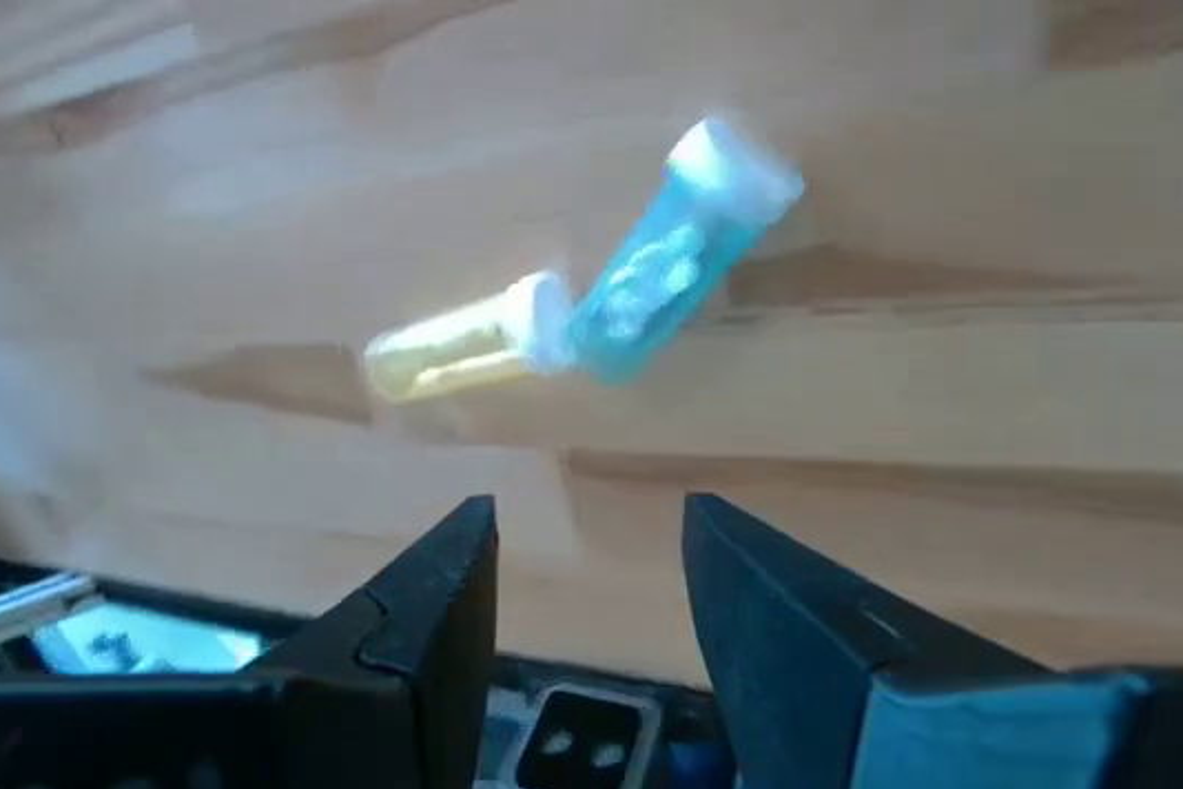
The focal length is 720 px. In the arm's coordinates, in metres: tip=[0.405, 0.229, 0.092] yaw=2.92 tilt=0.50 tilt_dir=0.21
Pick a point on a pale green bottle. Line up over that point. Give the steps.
Pale green bottle: pixel (674, 244)
Going straight down, the gripper lands at: (741, 297)
Error right in the picture ~ -0.015 m
Error up in the picture ~ 0.015 m
Picture right, in the arm's axes = (cos(yaw), sin(yaw)) = (cos(2.92), sin(2.92)) = (-0.976, 0.220)
Picture up, in the arm's axes = (-sin(yaw), cos(yaw)) = (-0.220, -0.976)
Move = error right * picture right + error up * picture up = -0.015 * (-0.976, 0.220) + 0.015 * (-0.220, -0.976) = (0.011, -0.018) m
New position = tip + move = (0.405, 0.229) + (0.011, -0.018) = (0.416, 0.211) m
Distance to move = sqrt(0.011**2 + (-0.018)**2) = 0.021 m
Lined up before moving (within 0.02 m)? 0.021 >= 0.02, so no
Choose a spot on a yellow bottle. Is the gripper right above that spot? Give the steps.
Yellow bottle: pixel (459, 340)
Going straight down, the gripper lands at: (741, 297)
Error right in the picture ~ -0.078 m
Error up in the picture ~ -0.026 m
Picture right, in the arm's axes = (cos(yaw), sin(yaw)) = (cos(2.92), sin(2.92)) = (-0.976, 0.220)
Picture up, in the arm's axes = (-sin(yaw), cos(yaw)) = (-0.220, -0.976)
Move = error right * picture right + error up * picture up = -0.078 * (-0.976, 0.220) + (-0.026) * (-0.220, -0.976) = (0.082, 0.008) m
New position = tip + move = (0.405, 0.229) + (0.082, 0.008) = (0.487, 0.237) m
Distance to move = sqrt(0.082**2 + 0.008**2) = 0.082 m
Lined up (within 0.02 m)? 0.082 >= 0.02, so no
